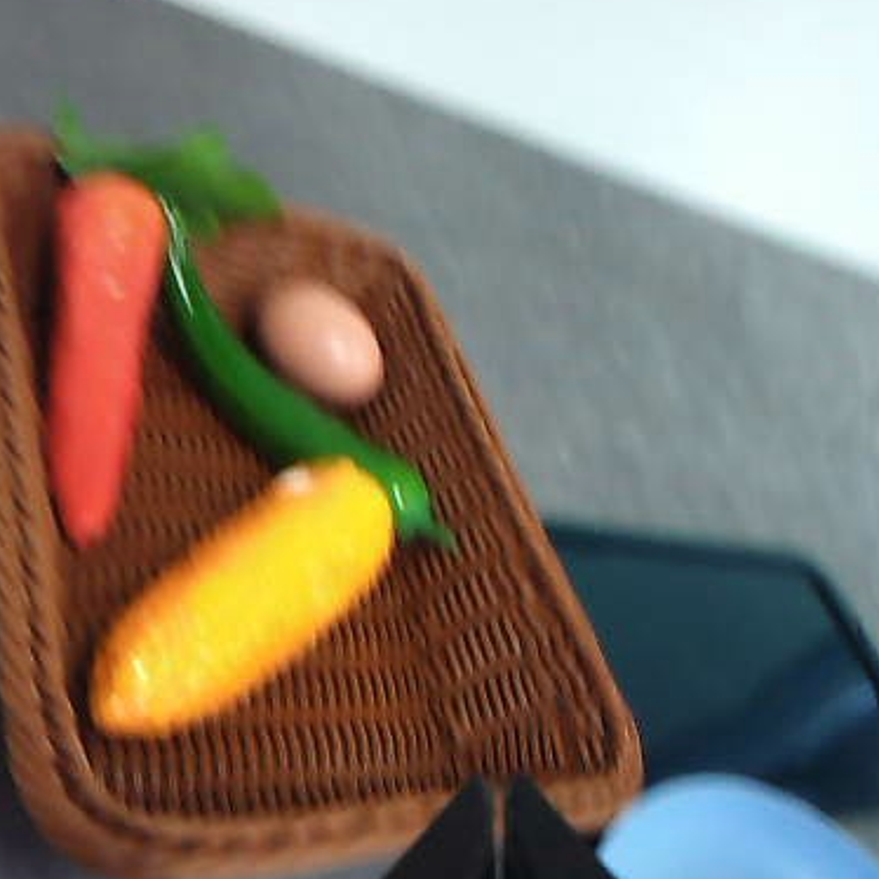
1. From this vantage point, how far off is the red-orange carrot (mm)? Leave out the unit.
365
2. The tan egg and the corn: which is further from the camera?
tan egg
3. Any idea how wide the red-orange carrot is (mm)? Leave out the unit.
31
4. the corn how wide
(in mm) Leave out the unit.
47
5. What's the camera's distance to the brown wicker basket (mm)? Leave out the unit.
387
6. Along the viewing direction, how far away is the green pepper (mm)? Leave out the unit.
415
